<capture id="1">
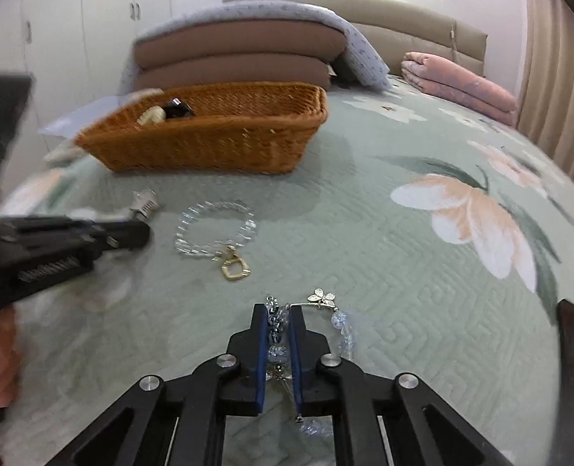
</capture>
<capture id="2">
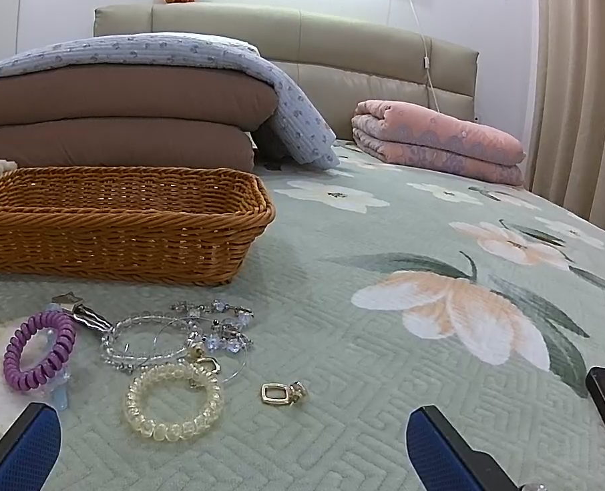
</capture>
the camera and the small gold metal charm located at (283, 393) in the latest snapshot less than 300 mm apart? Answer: yes
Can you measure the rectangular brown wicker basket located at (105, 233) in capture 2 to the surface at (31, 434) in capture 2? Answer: 210 mm
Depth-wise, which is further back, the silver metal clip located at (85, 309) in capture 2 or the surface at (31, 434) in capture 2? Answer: the silver metal clip located at (85, 309) in capture 2
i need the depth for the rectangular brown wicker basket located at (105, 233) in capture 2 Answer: 264 mm
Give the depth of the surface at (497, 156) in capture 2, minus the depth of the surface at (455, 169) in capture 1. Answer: 1107 mm
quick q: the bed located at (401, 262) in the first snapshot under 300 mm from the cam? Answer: yes
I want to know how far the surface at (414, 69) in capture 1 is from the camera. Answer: 994 mm
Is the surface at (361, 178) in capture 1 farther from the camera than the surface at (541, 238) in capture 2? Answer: no
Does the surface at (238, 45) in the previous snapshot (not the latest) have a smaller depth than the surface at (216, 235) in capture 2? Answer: no
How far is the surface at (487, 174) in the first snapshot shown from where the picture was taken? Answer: 289 mm
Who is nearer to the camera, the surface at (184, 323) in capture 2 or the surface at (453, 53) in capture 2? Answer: the surface at (184, 323) in capture 2
